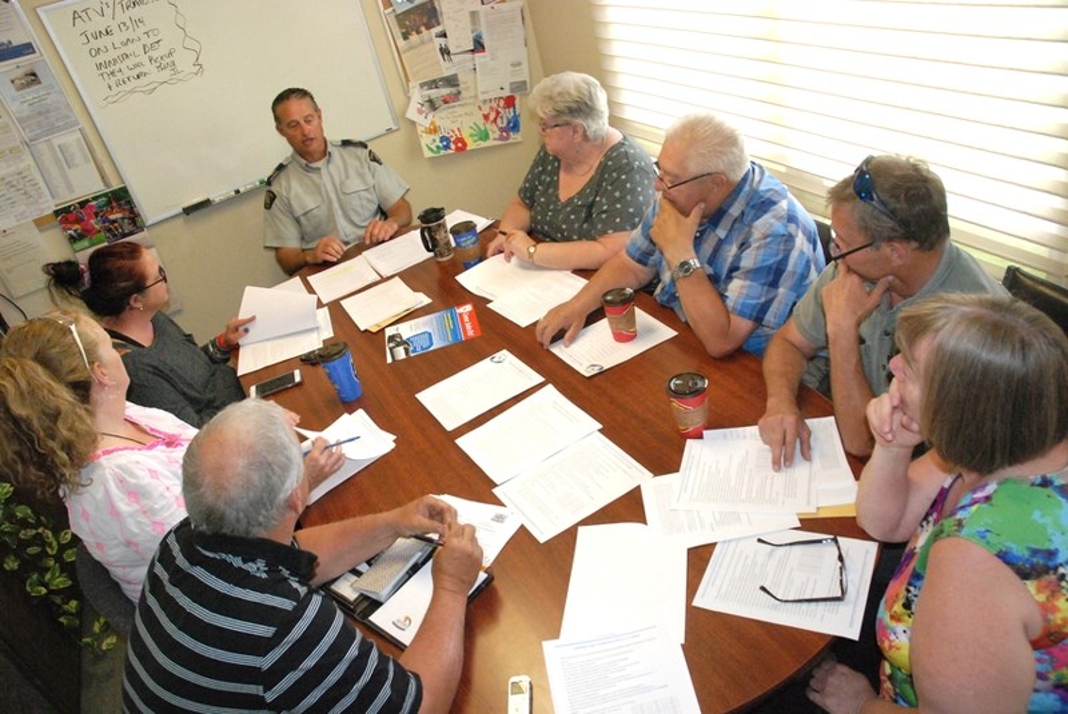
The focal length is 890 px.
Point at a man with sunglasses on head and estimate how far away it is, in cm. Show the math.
Location: (864, 299)
Endpoints: (778, 467), (928, 168)
Size in the image = √((928 − 778)² + (467 − 168)²) = 335 px
Physical size ≈ 55.4 cm
Distance from the camera = focal length × physical size / size in the image = 890 × 55.4 / 335 = 147.2 cm
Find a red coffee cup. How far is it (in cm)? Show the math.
Location: (689, 403)
Endpoints: (686, 373), (693, 438)
Size in the image = √((693 − 686)² + (438 − 373)²) = 65 px
Physical size ≈ 10.6 cm
Distance from the camera = focal length × physical size / size in the image = 890 × 10.6 / 65 = 145.1 cm
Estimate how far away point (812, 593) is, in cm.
120.9
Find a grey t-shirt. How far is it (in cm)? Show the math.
Location: (881, 316)
Endpoints: (809, 362), (980, 268)
Size in the image = √((980 − 809)² + (362 − 268)²) = 195 px
Physical size ≈ 34.9 cm
Distance from the camera = focal length × physical size / size in the image = 890 × 34.9 / 195 = 159.3 cm
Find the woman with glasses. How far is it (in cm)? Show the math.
Location: (154, 332)
Endpoints: (74, 260), (220, 407)
Size in the image = √((220 − 74)² + (407 − 260)²) = 207 px
Physical size ≈ 48.9 cm
Distance from the camera = focal length × physical size / size in the image = 890 × 48.9 / 207 = 210.2 cm
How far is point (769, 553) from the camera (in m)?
1.274
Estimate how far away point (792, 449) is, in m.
1.402
